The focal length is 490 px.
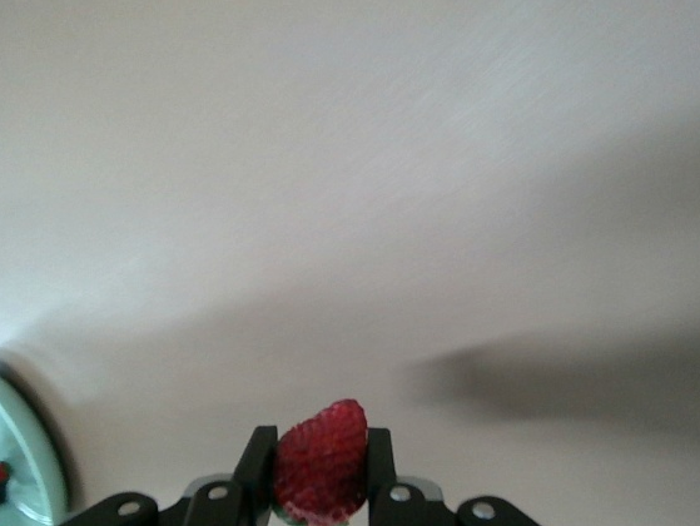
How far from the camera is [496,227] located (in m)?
0.180

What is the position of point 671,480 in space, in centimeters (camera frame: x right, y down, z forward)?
(11.7, 7.9, 17.0)

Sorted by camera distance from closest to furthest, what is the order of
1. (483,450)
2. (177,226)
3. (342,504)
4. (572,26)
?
(342,504), (572,26), (483,450), (177,226)

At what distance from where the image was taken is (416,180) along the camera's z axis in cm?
19.1

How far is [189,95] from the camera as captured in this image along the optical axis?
23.9 centimetres

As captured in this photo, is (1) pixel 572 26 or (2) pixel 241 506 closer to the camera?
(2) pixel 241 506

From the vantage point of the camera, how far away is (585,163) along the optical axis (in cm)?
16.0

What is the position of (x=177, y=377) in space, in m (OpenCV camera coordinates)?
(-0.109, 0.072, 0.303)

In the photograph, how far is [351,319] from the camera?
0.735 ft

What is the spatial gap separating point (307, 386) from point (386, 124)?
13.6 cm

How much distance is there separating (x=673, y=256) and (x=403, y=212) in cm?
9.5

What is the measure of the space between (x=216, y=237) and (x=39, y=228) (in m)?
0.169

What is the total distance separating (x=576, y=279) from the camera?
0.170 meters

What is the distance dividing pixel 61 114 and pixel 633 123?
30.1 cm

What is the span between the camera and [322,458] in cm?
13.5

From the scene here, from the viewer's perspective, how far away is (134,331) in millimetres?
313

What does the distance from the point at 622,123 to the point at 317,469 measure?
141 millimetres

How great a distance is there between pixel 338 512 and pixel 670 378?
0.397ft

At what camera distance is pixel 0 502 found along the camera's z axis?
486 millimetres

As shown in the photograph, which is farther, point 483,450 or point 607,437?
point 483,450

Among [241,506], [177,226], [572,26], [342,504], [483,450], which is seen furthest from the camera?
[177,226]

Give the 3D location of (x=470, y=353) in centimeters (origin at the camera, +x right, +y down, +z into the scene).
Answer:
(4.9, 3.8, 19.8)
